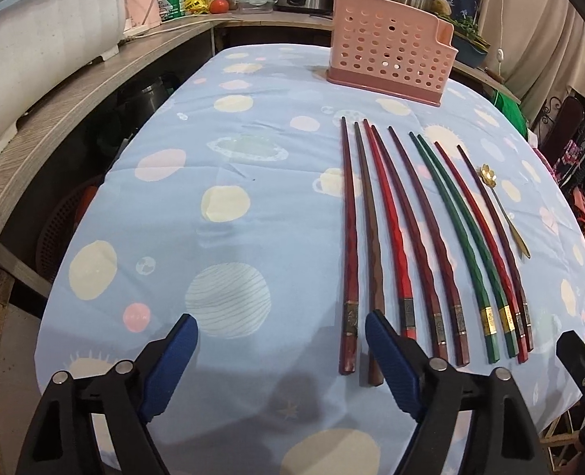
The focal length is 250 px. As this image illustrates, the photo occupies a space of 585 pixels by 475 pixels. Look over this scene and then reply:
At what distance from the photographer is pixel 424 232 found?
172 millimetres

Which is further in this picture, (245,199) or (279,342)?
(245,199)

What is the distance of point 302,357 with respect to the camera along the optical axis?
0.12m

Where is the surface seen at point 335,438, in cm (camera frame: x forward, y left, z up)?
(9.6, -2.3, -10.1)

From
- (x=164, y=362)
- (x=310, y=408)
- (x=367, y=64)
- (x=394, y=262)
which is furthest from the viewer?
(x=367, y=64)

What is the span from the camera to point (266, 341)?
12.4 centimetres

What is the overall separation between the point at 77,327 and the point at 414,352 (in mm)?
189

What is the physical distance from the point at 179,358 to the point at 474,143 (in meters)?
0.39

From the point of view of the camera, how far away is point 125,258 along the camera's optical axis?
0.469 feet

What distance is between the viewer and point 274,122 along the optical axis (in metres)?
0.23

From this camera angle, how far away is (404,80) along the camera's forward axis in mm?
288

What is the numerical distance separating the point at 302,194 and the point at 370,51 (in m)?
0.26

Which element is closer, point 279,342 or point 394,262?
point 279,342

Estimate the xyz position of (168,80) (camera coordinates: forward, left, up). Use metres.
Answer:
(0.506, 0.316, 0.416)

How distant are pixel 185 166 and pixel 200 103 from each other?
4.80 inches

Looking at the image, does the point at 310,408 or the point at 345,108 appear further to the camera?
the point at 345,108

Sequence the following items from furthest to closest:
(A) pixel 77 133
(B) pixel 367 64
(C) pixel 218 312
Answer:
(A) pixel 77 133 > (B) pixel 367 64 > (C) pixel 218 312

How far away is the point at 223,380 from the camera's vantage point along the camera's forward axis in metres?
0.11

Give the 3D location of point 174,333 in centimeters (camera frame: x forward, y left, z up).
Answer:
(9.0, 4.9, -4.0)

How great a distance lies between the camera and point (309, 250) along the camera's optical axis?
0.16 m

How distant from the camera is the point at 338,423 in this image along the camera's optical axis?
0.10 metres

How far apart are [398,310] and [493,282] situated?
0.10 metres

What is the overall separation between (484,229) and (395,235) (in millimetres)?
100
